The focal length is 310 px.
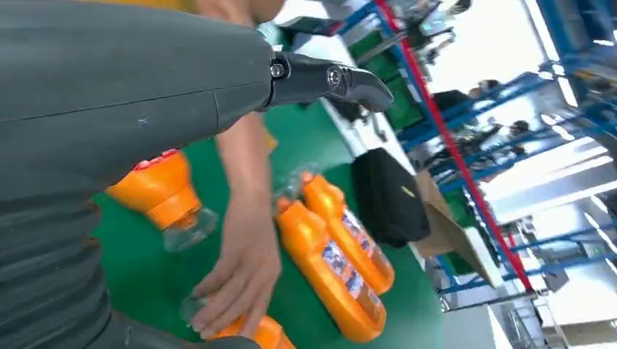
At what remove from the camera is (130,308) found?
0.991 ft

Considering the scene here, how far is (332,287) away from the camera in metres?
0.496

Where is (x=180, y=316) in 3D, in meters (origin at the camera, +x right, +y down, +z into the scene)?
(-0.145, 0.153, 0.336)

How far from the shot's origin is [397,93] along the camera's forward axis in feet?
8.621

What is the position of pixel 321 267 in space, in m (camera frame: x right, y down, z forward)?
(0.012, 0.145, 0.491)

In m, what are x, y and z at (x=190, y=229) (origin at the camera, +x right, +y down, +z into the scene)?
(-0.135, 0.058, 0.341)

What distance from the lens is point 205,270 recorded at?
0.385m

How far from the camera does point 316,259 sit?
48.8cm

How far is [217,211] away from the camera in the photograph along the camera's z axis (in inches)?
17.24

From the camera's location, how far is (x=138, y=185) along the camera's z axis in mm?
302

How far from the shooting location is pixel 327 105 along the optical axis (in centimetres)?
92.7

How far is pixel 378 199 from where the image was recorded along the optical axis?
76.8 centimetres
